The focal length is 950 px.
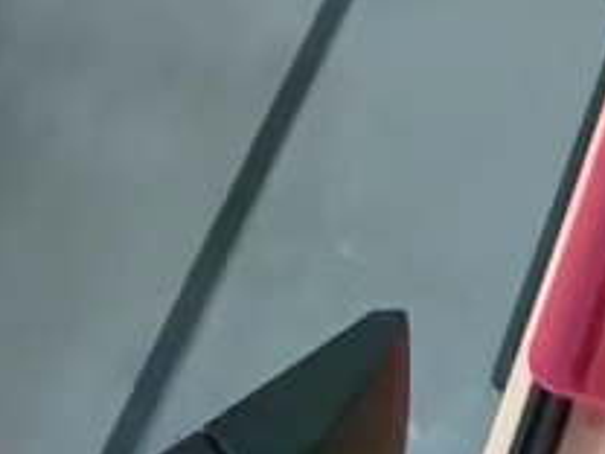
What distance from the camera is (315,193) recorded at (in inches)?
73.75

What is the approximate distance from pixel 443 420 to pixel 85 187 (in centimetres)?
109.5

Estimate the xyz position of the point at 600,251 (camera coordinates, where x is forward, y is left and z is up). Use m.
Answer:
(0.515, -0.168, -0.014)

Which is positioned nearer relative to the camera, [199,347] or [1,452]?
[199,347]

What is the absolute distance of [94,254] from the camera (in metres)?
2.133

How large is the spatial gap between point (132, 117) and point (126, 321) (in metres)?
0.524

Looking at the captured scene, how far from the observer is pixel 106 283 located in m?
2.073

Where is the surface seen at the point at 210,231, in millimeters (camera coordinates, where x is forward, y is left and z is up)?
(1980, 171, -6)

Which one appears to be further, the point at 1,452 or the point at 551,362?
the point at 1,452

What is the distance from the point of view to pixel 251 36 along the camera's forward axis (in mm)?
2190

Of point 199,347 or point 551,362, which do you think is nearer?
point 551,362

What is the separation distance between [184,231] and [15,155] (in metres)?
0.634

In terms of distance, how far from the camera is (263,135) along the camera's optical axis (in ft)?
6.649

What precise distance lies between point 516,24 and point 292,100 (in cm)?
50.6

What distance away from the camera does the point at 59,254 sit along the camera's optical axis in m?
2.195

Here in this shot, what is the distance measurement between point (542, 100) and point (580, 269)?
1.237 metres

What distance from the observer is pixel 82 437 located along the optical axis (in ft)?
6.270

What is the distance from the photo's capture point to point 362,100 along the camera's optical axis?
1917 millimetres

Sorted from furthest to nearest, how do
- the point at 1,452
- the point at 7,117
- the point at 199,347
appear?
the point at 7,117
the point at 1,452
the point at 199,347

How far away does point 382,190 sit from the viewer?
1.785 metres

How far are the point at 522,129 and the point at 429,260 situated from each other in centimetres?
29.3

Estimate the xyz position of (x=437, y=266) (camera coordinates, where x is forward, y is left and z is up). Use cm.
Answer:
(164.0, -23.9, -6.8)

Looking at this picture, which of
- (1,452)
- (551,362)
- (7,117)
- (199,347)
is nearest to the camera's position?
(551,362)
